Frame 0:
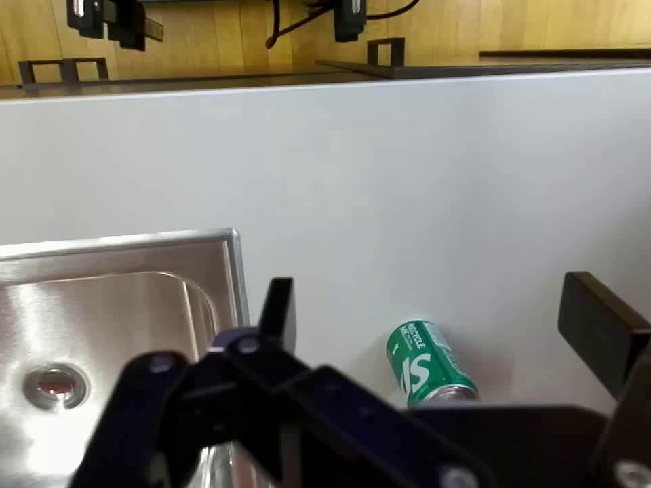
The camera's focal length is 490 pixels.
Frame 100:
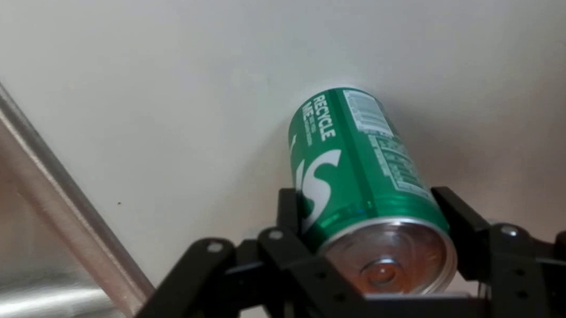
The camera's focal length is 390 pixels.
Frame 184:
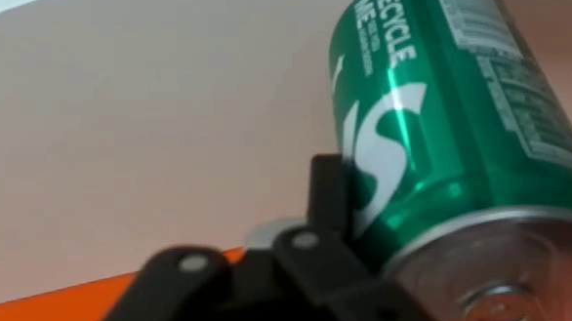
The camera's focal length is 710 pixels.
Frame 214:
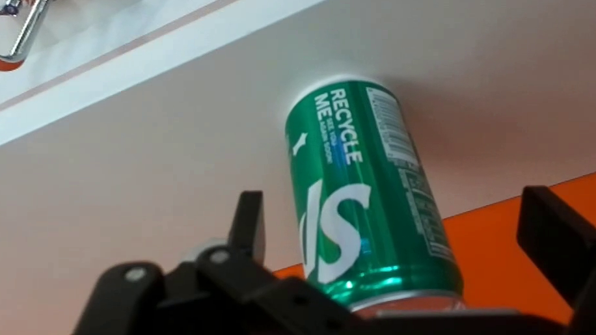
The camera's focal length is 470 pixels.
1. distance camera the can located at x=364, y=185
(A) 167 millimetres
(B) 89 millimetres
(A)
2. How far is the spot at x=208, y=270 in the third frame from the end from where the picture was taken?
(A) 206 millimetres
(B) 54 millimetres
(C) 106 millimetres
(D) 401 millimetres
(C)
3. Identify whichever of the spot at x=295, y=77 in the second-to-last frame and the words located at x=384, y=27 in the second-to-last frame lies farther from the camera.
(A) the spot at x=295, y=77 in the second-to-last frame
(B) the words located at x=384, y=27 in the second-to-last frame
(A)
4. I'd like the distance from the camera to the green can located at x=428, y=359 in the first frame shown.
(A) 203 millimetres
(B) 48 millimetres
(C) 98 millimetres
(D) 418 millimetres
(D)
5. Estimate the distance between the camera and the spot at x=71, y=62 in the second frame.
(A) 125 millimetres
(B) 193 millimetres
(B)
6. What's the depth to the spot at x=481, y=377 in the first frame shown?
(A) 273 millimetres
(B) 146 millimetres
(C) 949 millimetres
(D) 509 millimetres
(D)
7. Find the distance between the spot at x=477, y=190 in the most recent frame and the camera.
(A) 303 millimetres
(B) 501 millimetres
(A)
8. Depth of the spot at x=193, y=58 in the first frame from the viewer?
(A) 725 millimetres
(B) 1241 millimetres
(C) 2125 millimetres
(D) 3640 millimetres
(B)
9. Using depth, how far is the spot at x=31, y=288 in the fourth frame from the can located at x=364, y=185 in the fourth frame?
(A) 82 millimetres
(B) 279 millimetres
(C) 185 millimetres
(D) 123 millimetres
(B)
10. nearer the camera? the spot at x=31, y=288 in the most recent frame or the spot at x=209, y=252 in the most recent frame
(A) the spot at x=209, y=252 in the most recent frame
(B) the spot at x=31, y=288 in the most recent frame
(A)
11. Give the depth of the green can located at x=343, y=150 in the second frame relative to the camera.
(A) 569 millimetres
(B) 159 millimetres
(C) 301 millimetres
(B)
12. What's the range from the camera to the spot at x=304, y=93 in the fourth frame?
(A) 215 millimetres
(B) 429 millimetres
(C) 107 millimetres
(A)
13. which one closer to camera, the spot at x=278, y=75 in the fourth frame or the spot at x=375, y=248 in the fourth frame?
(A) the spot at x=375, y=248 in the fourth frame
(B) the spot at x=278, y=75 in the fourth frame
(A)
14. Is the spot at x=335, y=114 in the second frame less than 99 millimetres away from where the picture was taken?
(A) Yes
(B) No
(B)
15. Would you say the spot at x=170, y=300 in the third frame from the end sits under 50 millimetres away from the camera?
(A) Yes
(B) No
(B)
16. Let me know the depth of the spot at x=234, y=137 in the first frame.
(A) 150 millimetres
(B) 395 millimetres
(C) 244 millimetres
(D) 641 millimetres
(B)
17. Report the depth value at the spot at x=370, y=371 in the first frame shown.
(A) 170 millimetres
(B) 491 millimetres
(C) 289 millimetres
(B)
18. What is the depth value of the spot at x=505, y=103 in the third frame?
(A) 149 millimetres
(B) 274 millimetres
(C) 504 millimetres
(A)
